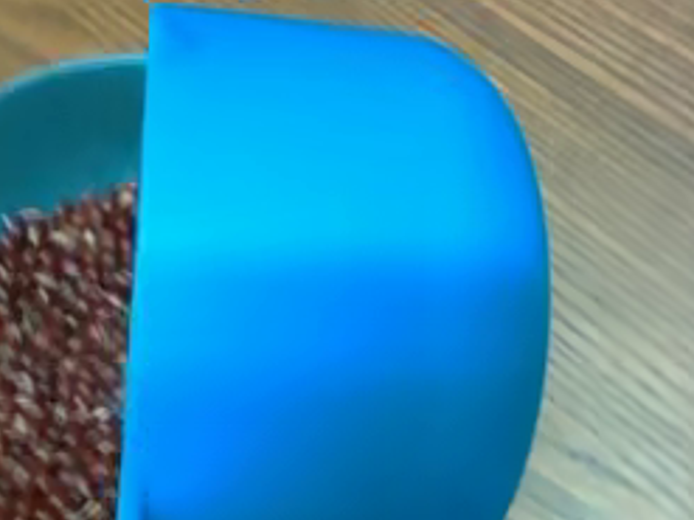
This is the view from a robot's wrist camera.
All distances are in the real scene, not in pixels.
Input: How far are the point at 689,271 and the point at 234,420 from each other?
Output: Looks like 24.2 centimeters.
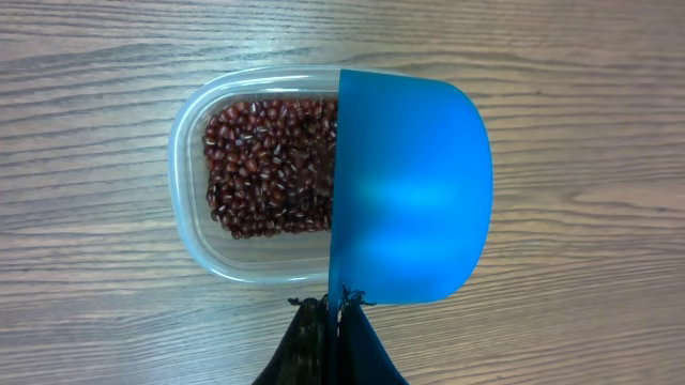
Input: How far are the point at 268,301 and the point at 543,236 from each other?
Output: Looks like 25.8 centimeters.
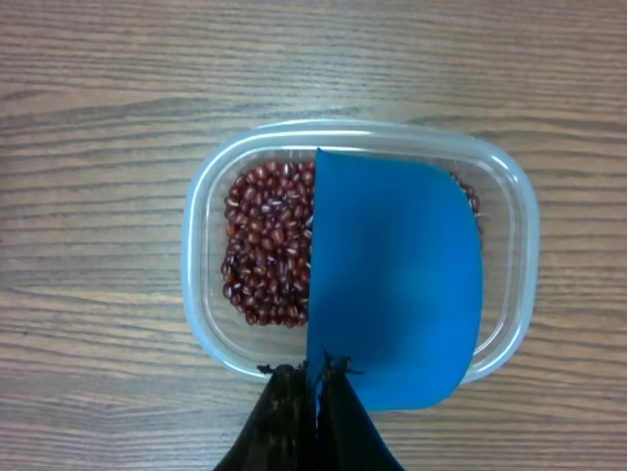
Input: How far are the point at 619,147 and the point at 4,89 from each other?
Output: Looks like 37.2 centimeters.
